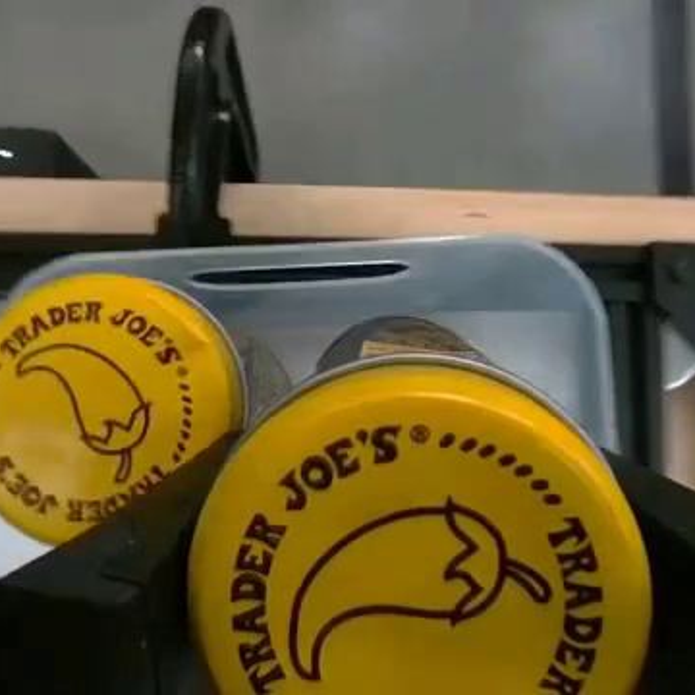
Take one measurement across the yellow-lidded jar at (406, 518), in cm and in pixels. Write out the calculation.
Physical span ≈ 4.6 cm
Endpoints: (201, 518), (634, 518)
Span in the image = 634 − 201 = 433 px
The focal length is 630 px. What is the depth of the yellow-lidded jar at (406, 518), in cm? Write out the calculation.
Depth = focal length × physical span / span in the image = 630 × 4.6 / 433 = 6.7 cm
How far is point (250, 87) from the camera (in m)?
1.101
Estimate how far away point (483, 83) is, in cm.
112.3
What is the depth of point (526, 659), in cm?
6.8
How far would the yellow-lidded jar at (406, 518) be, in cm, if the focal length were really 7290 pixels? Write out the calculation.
Depth = focal length × physical span / span in the image = 7290 × 4.6 / 433 = 77.4 cm
